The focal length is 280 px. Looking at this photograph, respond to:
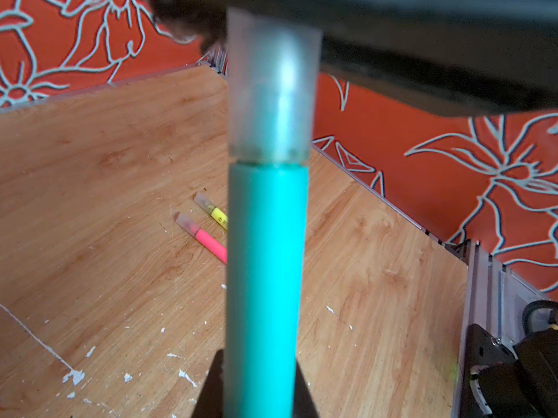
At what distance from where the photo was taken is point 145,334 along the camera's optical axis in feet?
0.934

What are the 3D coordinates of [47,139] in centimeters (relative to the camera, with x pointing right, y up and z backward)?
(-34.0, 9.5, -37.2)

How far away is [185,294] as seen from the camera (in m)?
0.327

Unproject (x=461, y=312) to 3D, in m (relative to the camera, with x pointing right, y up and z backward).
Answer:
(0.292, -0.157, -0.496)

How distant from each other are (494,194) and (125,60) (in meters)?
0.761

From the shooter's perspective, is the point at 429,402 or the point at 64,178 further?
the point at 429,402

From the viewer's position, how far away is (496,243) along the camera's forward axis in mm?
627

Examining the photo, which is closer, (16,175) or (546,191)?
(16,175)

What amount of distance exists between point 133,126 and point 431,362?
22.24 inches

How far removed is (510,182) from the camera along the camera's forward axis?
0.565 meters

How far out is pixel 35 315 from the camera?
253mm

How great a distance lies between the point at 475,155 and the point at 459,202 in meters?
0.096

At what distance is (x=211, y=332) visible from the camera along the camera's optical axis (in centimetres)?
31.5

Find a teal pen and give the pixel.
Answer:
(262, 288)

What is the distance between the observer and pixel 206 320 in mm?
319

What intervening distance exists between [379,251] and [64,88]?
0.617 metres

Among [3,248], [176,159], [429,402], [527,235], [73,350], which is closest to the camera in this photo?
[73,350]

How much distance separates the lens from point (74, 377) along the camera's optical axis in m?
0.240

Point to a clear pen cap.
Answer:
[271, 93]
